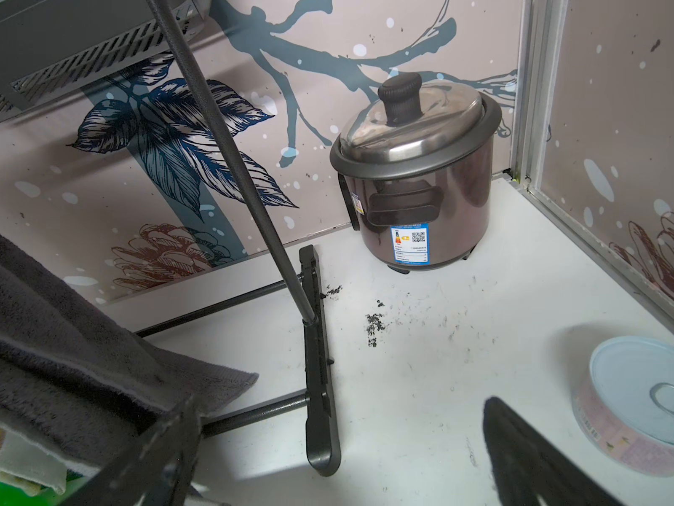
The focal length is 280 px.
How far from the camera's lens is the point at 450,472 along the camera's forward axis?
9.99 inches

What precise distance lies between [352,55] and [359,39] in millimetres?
21

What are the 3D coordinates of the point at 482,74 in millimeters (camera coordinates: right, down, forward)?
(232, -265, 445)

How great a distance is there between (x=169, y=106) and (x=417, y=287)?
46.3cm

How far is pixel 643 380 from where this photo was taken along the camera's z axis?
0.206 metres

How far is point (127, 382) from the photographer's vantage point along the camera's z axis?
24.1 centimetres

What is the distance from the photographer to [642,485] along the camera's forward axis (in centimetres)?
21.3

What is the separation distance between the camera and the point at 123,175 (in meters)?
0.506

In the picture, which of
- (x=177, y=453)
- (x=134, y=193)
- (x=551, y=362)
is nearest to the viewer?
(x=177, y=453)

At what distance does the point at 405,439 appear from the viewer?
0.281m

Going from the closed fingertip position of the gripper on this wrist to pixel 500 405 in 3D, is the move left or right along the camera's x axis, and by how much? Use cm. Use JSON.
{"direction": "right", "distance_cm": 4.8}

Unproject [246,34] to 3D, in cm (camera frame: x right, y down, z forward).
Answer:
(-12.8, -28.9, 40.1)

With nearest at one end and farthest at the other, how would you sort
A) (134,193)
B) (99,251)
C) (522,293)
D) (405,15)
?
(522,293) < (405,15) < (134,193) < (99,251)

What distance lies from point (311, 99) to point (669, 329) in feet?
1.673

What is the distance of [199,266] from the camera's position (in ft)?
2.069

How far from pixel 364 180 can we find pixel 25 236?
67.7cm

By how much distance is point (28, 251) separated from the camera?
57.5 centimetres

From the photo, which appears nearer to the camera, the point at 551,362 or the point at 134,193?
the point at 551,362

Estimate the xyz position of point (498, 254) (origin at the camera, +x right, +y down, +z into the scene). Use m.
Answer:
(0.228, 0.002, 0.397)

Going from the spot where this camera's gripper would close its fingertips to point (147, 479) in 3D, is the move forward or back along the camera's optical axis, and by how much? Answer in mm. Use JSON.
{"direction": "back", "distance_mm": 24}

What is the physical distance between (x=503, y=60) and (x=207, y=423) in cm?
63.9

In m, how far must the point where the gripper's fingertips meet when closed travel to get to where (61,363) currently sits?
0.218

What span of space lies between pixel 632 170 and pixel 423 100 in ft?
0.843

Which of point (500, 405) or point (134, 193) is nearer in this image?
point (500, 405)

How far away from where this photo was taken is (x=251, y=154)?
50.5cm

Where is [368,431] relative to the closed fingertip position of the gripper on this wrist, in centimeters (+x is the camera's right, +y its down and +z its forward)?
(3.1, 12.3, 20.1)

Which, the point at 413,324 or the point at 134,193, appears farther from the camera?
the point at 134,193
